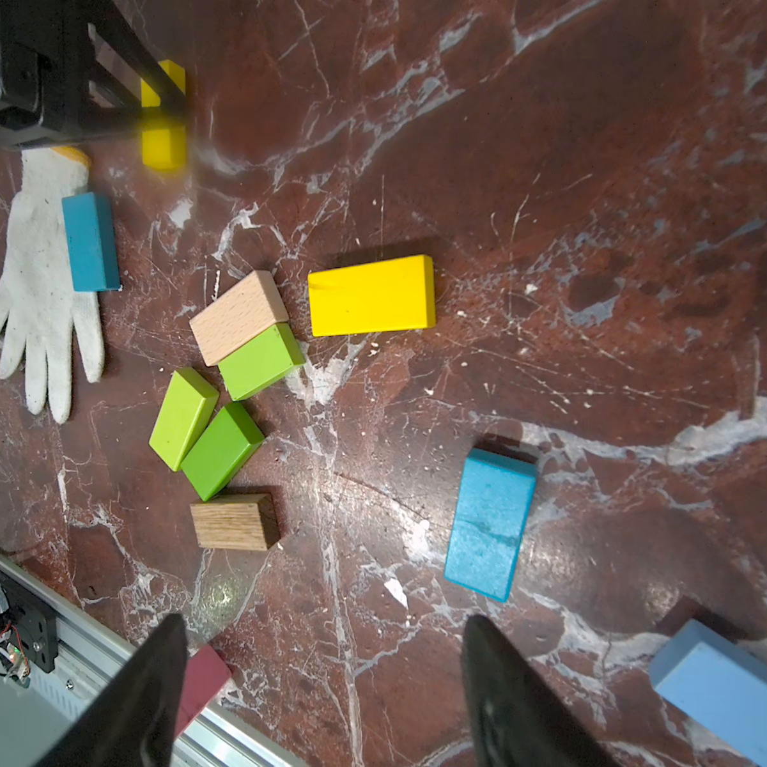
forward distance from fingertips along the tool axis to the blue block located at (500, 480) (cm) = 8.9
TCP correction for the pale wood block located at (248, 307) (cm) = left: 4.3 / up: 1.6
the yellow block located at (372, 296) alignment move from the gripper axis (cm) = right: 2.2 / up: 3.2
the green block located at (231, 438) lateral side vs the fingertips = left
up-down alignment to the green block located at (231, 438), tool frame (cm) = down: 5.6
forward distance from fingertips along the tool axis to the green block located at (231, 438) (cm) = 15.8
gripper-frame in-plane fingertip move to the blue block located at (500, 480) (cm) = right: 7.6 / down: 3.1
